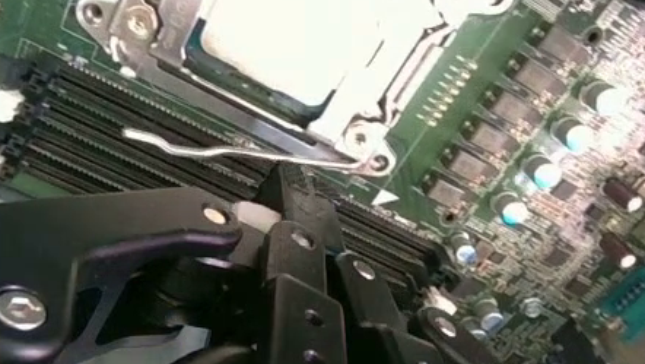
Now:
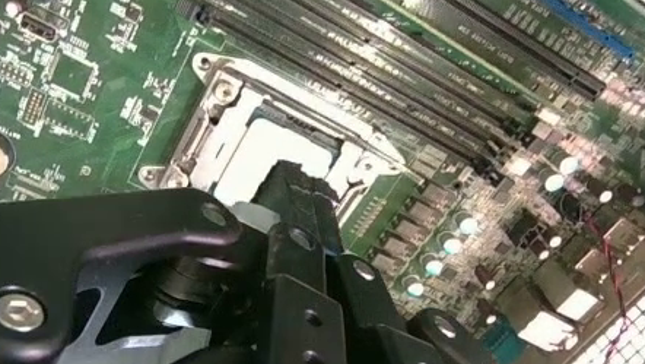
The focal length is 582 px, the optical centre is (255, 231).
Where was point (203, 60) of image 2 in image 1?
out of view
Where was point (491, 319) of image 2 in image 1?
[627, 261]
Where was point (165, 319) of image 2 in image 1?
moved
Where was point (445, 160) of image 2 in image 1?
out of view
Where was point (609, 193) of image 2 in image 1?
out of view
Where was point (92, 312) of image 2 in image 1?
on the gripper
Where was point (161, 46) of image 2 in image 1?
out of view
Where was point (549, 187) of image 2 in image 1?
out of view
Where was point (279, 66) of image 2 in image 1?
out of view
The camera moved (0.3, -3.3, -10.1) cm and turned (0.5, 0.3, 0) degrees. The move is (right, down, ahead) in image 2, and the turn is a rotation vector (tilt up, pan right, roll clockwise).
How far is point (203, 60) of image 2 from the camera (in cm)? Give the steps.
Match in image 1: out of view, so can't triangulate
Estimated depth ≈ 23.4 cm
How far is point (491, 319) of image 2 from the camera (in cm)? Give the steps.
Match in image 1: (627, 261)
Lens distortion: small
Without the rotation = (627, 261) rotated by (-0.5, -0.3, 0) degrees = (623, 266)
Shift in x = 623 - 491 = 132 px
Pixels from centre = 623 - 255 = 368 px
Depth = (focal length * move right - pixels from centre * move ahead) / shift = (582 * 0.3 - 368 * (-10.1)) / 132 = (174.6 - (-3716.8)) / 132 = 3891.4 / 132 = 29.5 cm
